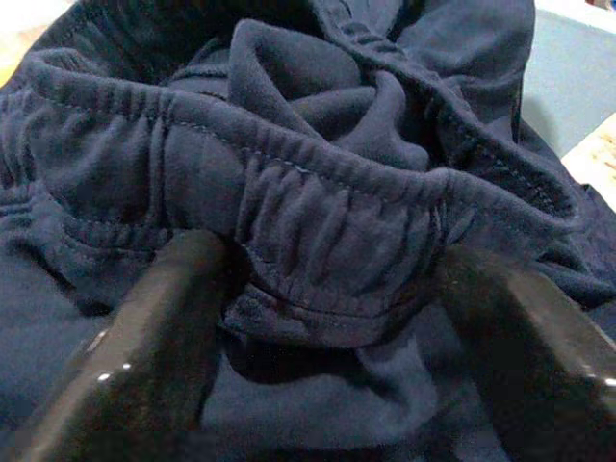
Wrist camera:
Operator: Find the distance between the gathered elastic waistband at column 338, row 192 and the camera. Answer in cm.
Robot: 9.1 cm
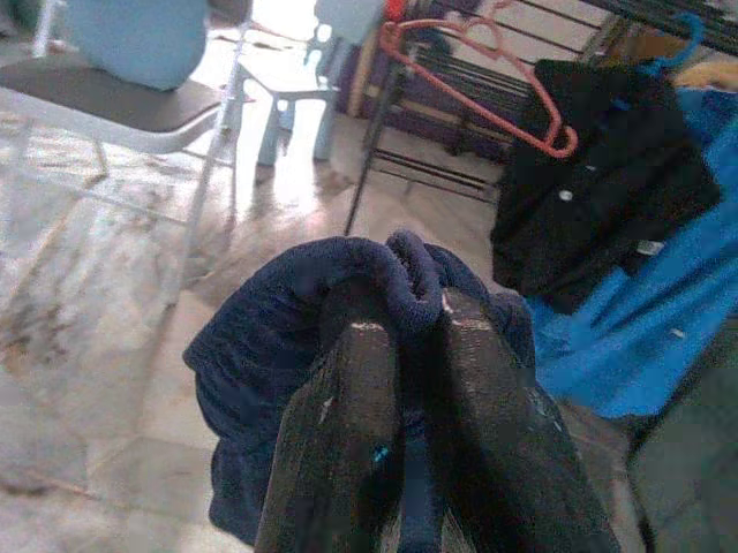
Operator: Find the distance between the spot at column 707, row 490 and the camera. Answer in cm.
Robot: 82.8 cm
